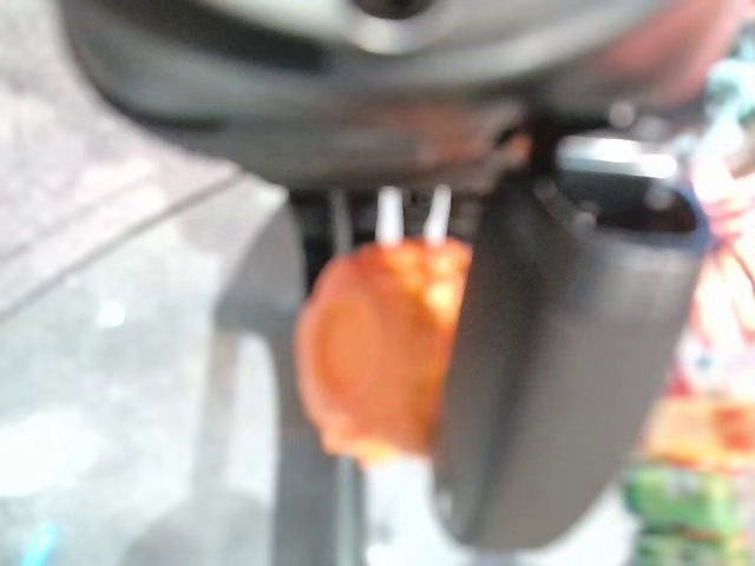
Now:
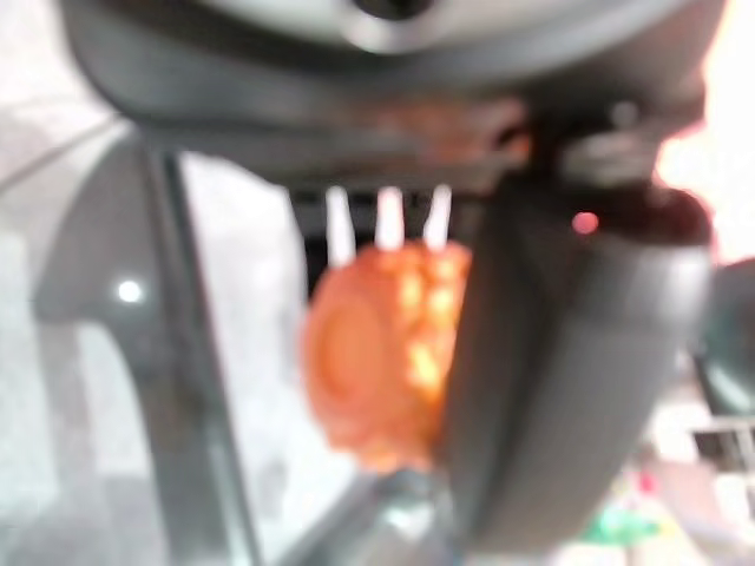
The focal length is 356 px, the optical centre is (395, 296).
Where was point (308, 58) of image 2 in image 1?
on the gripper
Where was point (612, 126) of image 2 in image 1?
on the gripper
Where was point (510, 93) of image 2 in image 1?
on the gripper
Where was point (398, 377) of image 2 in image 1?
moved
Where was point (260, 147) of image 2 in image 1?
on the gripper
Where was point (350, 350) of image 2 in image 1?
moved
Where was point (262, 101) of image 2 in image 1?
on the gripper
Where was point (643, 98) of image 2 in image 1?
on the gripper
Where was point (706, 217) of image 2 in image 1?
on the gripper
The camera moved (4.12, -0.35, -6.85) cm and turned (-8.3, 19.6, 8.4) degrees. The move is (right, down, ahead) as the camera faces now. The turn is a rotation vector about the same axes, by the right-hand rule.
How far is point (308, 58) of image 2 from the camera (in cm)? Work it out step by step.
Same point in image 1: it moves with the camera, so can't triangulate
Depth by eye ~ 3.8 cm
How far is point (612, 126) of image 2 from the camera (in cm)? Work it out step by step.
Same point in image 1: it moves with the camera, so can't triangulate
Depth by eye ~ 5.0 cm
